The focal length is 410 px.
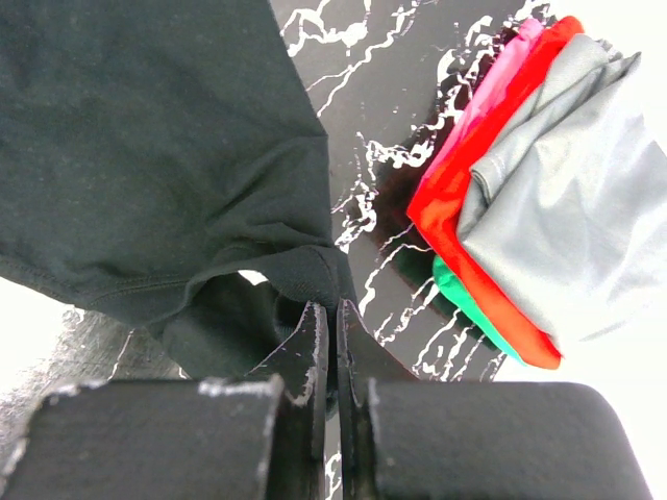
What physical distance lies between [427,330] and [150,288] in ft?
0.829

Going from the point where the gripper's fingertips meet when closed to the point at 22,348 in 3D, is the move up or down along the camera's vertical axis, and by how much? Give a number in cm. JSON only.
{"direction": "down", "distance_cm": 3.5}

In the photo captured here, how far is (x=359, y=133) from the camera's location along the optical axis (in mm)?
311

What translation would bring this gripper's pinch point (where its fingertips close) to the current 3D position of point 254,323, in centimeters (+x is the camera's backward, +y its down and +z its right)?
(-8.0, 1.9, -4.5)

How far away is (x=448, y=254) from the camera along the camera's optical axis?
30.8 centimetres

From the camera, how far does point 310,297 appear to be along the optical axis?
5.90 inches

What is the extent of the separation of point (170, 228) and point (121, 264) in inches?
1.34

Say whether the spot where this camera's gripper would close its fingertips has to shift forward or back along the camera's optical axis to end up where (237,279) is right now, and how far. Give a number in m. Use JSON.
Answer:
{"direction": "forward", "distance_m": 0.089}

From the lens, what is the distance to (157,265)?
236 mm

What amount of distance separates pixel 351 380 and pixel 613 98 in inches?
12.60

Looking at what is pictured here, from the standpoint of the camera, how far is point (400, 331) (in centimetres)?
37.1

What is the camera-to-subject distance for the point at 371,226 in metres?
0.333

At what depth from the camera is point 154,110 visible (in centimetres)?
22.0

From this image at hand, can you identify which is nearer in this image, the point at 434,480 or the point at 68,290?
the point at 434,480

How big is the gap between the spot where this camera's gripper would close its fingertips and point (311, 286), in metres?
0.012

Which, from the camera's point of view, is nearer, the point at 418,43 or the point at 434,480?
the point at 434,480

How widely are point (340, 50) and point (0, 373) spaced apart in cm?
29.6

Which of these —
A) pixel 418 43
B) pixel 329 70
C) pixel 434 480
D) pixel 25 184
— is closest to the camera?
pixel 434 480

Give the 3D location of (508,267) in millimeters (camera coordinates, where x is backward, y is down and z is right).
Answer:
(-288, 9, 121)

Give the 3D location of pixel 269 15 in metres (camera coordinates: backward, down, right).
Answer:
(-0.223, -0.132, -0.038)

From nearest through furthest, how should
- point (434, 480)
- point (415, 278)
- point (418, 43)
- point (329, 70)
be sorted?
point (434, 480), point (329, 70), point (418, 43), point (415, 278)

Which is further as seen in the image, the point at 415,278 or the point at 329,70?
the point at 415,278

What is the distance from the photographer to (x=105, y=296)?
0.746 feet

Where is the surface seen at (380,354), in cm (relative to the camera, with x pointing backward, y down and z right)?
(-9.3, 2.3, 1.0)

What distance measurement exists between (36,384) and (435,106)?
0.344m

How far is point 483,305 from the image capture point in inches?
13.11

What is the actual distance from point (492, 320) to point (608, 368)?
195 millimetres
